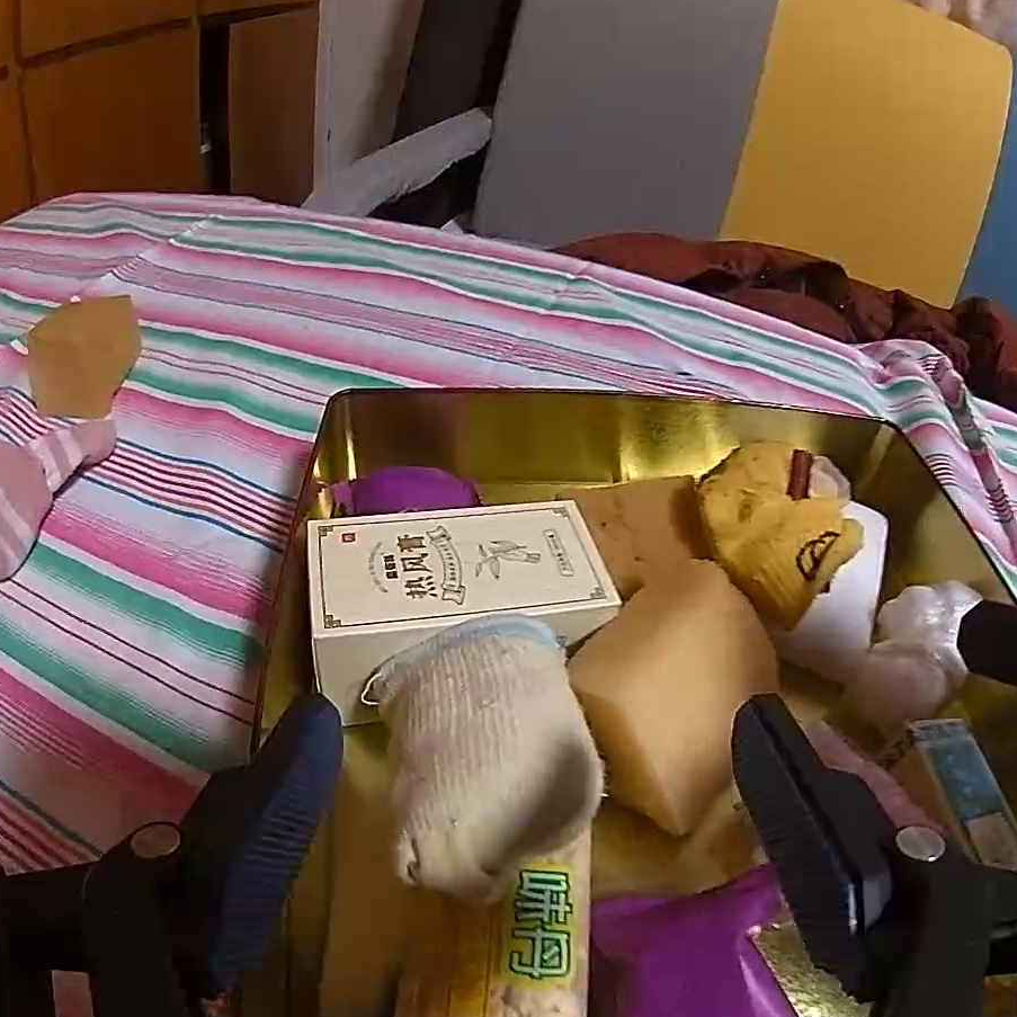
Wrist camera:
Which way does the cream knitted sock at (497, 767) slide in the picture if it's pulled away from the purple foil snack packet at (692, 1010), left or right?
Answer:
Left.
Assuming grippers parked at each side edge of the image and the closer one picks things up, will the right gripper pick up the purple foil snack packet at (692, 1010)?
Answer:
Yes.
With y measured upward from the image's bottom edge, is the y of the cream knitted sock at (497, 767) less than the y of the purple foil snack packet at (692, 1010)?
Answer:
No.
